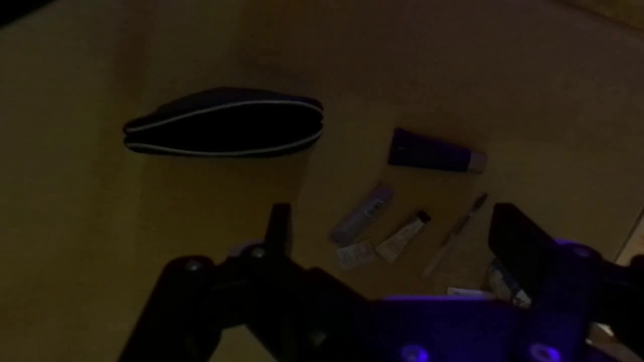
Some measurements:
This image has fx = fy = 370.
1. How much extra distance from the camera does the thin brush-like stick near (453, 233) have compared with the dark pouch-like bag near (224, 128)?
About 17.7 centimetres.
2. Please tell me the depth of the small packet near (354, 255) as seen from the camera.
About 49.7 centimetres.
3. The small pale tube near (399, 239) is how far from the camera?
About 49.2 centimetres.
